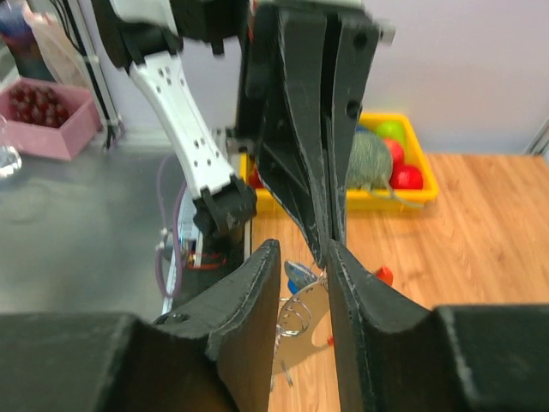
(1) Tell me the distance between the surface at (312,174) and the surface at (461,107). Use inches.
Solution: Roughly 30.6 inches in a straight line.
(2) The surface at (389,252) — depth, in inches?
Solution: Approximately 25.7 inches.
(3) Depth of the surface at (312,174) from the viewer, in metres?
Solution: 0.182 metres, roughly.
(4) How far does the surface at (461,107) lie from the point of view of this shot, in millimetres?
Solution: 805 millimetres.
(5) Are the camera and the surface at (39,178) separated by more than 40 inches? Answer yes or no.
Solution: no
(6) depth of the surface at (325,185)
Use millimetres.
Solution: 184 millimetres or so.
